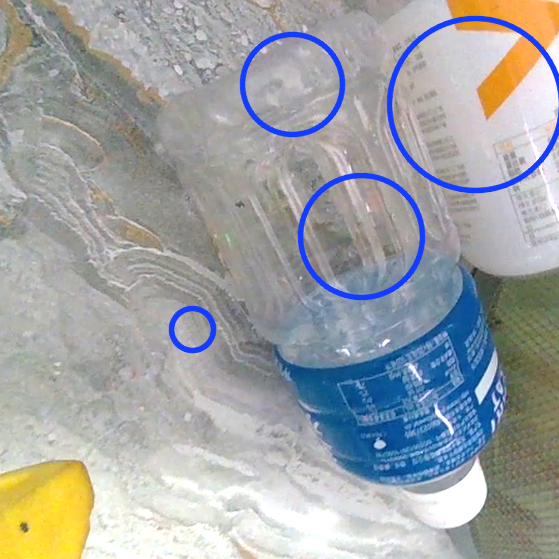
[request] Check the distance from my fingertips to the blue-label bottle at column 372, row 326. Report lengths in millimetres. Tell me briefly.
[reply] That's about 42 millimetres.
